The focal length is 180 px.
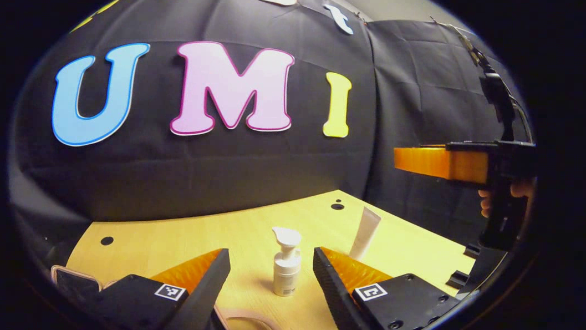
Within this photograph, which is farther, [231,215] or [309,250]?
[231,215]

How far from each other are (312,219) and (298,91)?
48.9 cm

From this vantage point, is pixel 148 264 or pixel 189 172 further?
pixel 189 172

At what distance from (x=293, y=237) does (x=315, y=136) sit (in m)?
0.48

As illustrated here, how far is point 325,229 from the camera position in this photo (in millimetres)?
522

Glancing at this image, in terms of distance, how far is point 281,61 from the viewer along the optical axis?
478 millimetres

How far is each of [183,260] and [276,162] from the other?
0.44 meters

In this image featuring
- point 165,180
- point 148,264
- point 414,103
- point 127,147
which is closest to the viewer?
point 148,264

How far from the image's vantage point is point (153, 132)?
13.91 inches

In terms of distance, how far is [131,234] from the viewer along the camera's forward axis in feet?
1.10

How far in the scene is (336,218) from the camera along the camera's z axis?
23.13 inches

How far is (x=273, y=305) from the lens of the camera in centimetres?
23.2

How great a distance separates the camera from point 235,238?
0.45 meters

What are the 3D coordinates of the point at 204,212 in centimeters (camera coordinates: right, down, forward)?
(-29.0, 17.6, 52.2)

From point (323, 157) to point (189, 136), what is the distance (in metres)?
0.49

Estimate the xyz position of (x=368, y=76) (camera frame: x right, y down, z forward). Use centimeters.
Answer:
(39.3, -50.5, 73.9)

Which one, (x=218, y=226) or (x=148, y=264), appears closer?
(x=148, y=264)

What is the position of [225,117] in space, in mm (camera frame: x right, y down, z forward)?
(-181, -148, 450)

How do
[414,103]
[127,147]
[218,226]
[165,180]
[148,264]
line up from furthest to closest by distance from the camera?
[414,103]
[218,226]
[165,180]
[127,147]
[148,264]

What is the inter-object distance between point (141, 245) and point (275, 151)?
1.788 ft

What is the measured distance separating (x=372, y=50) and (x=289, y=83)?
72.2 cm

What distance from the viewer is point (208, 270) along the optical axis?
3.55 inches

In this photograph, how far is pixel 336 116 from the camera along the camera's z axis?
2.234 feet
